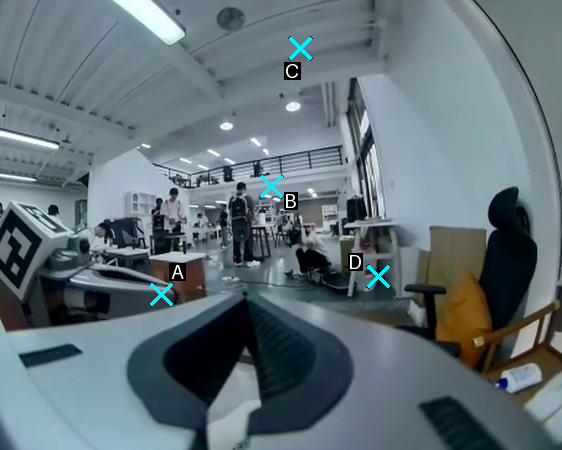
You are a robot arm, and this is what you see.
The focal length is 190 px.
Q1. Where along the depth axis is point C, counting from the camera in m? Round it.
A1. I'd estimate 1.5 m.

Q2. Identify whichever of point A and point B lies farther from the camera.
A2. Point B is further.

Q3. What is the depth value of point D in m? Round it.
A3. It's 2.4 m away.

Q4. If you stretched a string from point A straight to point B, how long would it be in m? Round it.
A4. It's about 5.1 m.

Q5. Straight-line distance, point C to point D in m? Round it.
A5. Approximately 2.9 m.

